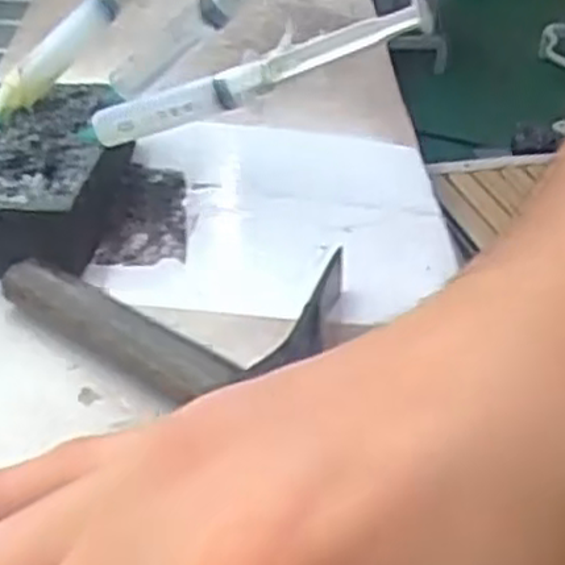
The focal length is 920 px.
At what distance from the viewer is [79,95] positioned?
46.3 cm

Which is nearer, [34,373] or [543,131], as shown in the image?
[34,373]

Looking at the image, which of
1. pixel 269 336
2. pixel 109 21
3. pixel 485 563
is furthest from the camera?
pixel 109 21

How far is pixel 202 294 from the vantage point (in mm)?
386

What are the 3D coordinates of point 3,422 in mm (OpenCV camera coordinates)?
(-96, 48, 321)

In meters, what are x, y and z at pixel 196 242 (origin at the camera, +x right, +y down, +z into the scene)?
(-0.039, -0.018, 0.420)

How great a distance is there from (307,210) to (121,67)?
115 millimetres

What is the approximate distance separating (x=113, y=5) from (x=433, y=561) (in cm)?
38.9

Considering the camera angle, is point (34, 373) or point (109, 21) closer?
point (34, 373)

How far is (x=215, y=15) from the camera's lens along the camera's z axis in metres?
0.409

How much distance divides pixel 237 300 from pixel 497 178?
0.743 meters

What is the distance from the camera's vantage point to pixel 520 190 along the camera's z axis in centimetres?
107.2

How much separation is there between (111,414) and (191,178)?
0.555 feet

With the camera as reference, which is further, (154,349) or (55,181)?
(55,181)

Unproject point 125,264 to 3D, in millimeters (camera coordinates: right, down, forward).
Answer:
(-68, -8, 404)

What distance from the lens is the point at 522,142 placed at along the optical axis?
2028 mm

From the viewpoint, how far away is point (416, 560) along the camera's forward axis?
0.395 feet

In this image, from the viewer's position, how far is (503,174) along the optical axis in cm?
106.8

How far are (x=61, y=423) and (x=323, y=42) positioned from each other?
0.173 meters

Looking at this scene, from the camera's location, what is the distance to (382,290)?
0.399 metres

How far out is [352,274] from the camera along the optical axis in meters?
0.400

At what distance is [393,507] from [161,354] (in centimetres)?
21.1

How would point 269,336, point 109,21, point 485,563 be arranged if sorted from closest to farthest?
point 485,563 < point 269,336 < point 109,21
